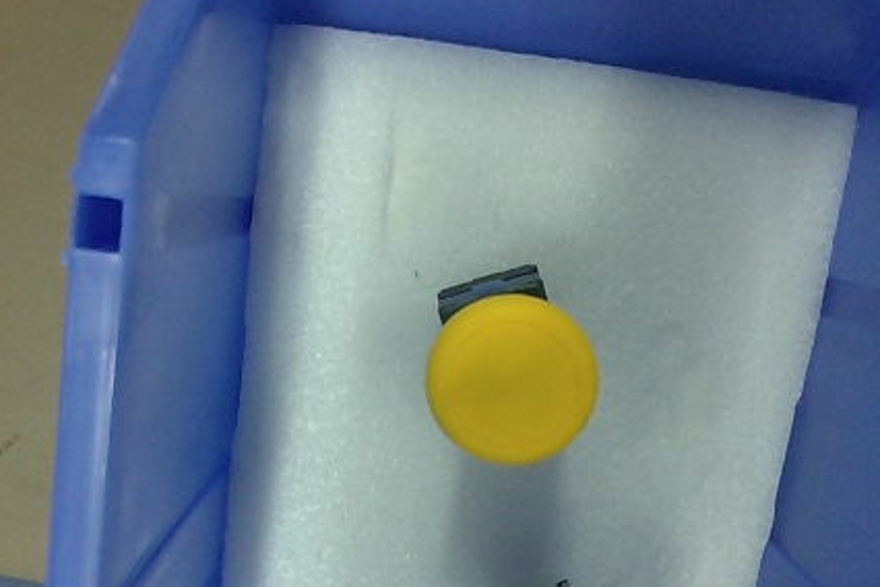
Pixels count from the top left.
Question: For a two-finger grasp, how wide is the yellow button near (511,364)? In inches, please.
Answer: 1.5 in

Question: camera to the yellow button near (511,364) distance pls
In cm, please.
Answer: 21.0 cm

